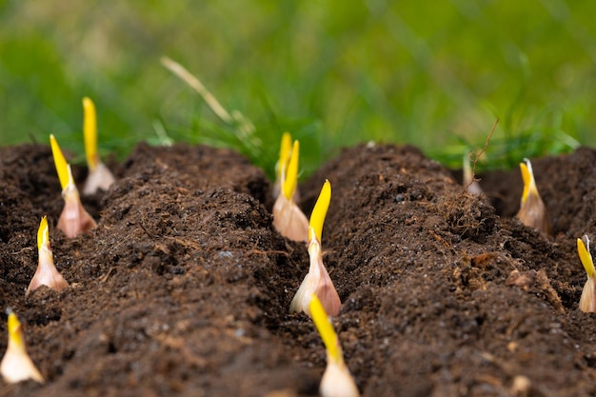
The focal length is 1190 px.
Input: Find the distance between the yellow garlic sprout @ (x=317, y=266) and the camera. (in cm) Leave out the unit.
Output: 56.9
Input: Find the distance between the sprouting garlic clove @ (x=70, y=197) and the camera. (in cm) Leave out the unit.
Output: 65.6
